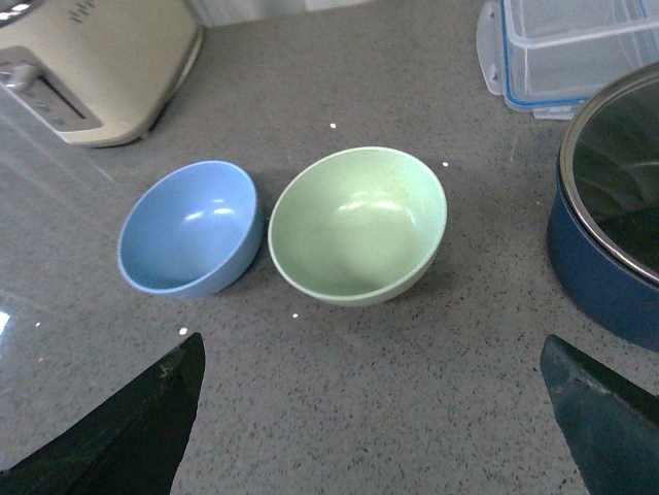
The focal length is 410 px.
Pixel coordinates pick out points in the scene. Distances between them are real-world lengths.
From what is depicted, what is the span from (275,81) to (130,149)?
20.8 cm

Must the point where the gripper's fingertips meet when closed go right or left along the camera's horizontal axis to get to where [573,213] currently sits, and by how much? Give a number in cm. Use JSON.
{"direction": "right", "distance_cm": 12.4}

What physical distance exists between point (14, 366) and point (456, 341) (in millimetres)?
413

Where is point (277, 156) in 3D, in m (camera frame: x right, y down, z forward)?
(-0.057, -0.104, 0.442)

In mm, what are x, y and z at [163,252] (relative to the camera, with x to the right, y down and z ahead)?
(-155, 0, 381)

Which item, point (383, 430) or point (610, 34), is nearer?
point (383, 430)

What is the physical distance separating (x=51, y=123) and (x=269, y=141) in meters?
0.277

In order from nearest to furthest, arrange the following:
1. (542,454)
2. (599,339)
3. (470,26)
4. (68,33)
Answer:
1. (542,454)
2. (599,339)
3. (68,33)
4. (470,26)

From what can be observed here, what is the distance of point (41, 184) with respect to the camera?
54.7 centimetres

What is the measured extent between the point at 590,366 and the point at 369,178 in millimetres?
274

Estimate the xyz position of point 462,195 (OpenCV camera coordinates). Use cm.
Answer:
(11.3, -4.9, 34.9)

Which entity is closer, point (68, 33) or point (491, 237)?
point (491, 237)

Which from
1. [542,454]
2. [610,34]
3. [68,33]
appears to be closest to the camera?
[542,454]

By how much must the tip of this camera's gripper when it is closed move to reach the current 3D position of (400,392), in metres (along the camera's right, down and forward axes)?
(0.040, 0.074, 0.181)

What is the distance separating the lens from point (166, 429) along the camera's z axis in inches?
3.18

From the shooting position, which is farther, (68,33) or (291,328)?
(68,33)

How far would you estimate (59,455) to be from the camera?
0.061m

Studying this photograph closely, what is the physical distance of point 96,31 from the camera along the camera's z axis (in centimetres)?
43.9

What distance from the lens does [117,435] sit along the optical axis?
2.58 inches

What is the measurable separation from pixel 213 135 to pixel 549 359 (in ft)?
1.553

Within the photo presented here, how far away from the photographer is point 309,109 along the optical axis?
46.8 centimetres

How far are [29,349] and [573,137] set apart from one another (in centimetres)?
49.5

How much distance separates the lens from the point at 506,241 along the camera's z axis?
1.035 feet

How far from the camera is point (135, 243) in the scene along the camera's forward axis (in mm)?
365

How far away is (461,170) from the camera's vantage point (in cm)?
36.1

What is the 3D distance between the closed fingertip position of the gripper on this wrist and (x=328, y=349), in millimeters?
219

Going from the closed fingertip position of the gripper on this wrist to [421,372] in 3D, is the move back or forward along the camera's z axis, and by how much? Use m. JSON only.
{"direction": "forward", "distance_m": 0.184}
